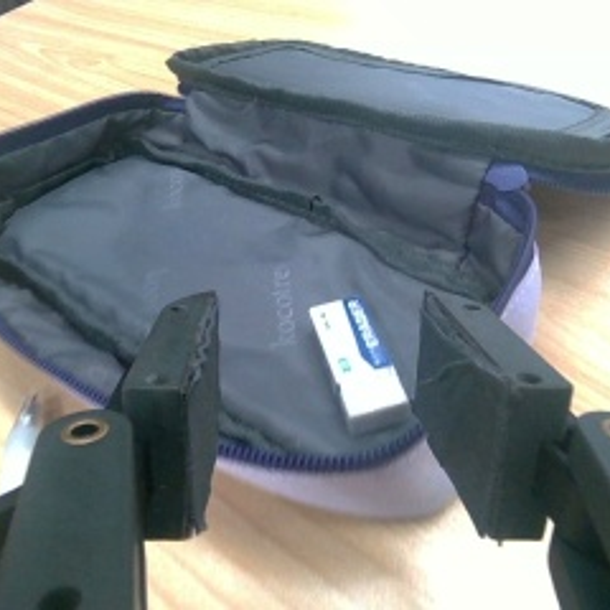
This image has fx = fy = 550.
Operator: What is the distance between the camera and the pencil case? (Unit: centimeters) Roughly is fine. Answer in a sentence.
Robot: From the look of it, the pencil case is 23 cm from the camera.
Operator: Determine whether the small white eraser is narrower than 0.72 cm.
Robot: No.
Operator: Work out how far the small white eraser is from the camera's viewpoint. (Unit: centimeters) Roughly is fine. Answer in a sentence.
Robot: Relative to the camera, the small white eraser sits at a depth of 16 cm.
